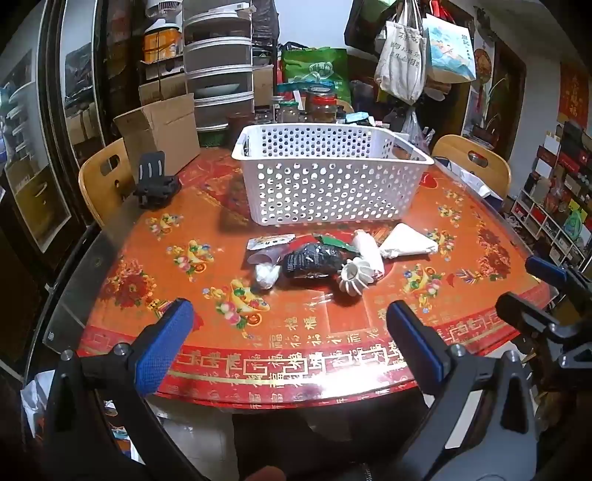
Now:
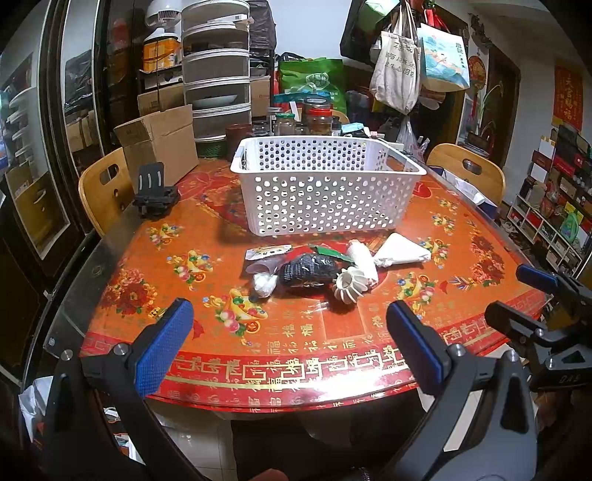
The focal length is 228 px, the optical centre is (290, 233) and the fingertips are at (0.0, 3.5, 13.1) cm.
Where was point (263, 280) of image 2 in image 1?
[265, 271]
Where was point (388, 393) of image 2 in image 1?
[393, 389]
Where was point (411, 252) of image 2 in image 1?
[418, 244]
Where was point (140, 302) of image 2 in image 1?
[138, 294]
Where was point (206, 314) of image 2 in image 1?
[206, 306]
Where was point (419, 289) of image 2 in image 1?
[426, 282]
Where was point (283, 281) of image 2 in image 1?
[286, 272]
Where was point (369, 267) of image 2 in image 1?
[375, 258]
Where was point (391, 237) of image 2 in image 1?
[397, 228]
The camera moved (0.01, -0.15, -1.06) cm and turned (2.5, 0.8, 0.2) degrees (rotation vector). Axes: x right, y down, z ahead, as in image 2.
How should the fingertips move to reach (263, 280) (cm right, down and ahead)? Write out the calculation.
Same point in image 1: (265, 271)
Lens distortion: small
Corrected for the turn = (265, 271) rotated by (-2.5, -0.8, -0.2) degrees = (262, 281)
Shift in x = 262 - 263 = -1 px, too small to triangulate
Depth: about 26.8 cm
Right of the camera: about -3.2 cm
Down from the camera: about 5.7 cm
Offset = (right, down, depth) - fingertips = (-3.2, 5.7, 26.8) - (0.0, 3.5, 13.1) = (-3.2, 2.2, 13.7) cm
Would closing now pinch that exact spot? no
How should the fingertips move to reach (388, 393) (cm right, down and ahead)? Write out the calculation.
Same point in image 1: (393, 389)
Lens distortion: too large to triangulate
Depth: about 17.9 cm
Right of the camera: about 10.3 cm
Down from the camera: about 16.8 cm
Offset = (right, down, depth) - fingertips = (10.3, 16.8, 17.9) - (0.0, 3.5, 13.1) = (10.3, 13.3, 4.8) cm
Would closing now pinch that exact spot? no
